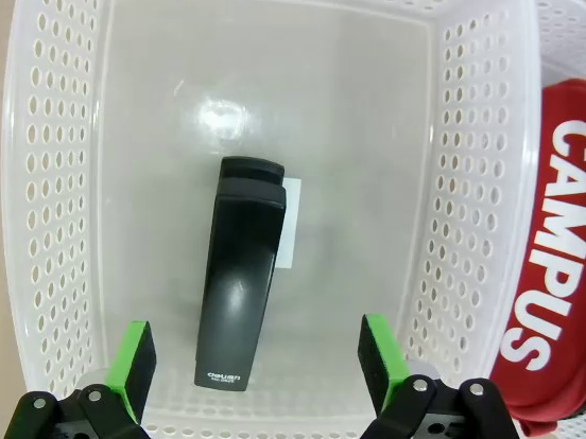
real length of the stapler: 0.119 metres
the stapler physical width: 0.028 metres
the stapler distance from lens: 0.165 metres
